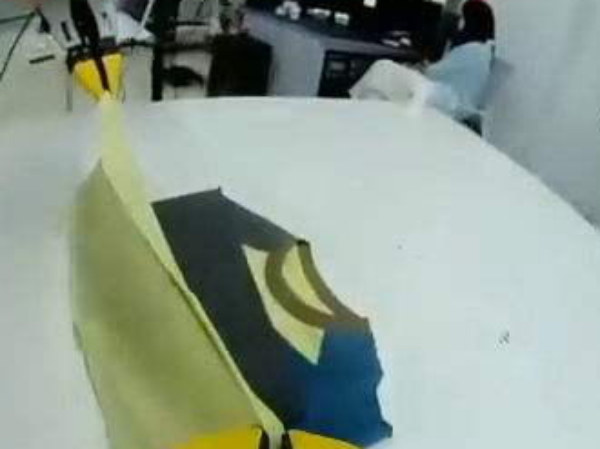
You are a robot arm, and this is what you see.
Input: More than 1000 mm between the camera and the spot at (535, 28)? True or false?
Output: True
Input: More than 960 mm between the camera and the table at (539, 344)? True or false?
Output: False
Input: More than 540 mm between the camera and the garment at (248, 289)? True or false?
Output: False
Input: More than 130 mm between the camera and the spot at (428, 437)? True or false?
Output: True
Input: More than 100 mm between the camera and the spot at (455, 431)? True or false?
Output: True
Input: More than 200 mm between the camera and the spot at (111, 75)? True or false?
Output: True
